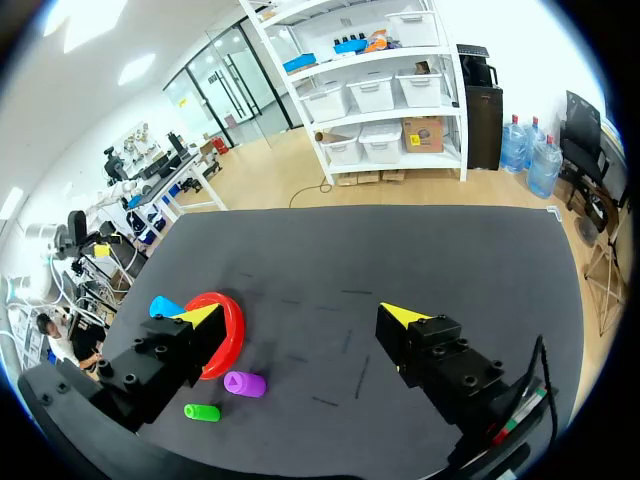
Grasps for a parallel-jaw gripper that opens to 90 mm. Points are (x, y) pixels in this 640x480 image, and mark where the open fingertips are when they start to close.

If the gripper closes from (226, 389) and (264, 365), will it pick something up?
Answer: Yes

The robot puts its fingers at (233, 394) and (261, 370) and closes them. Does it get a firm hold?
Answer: Yes

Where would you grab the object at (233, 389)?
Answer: [[246, 402], [250, 366]]

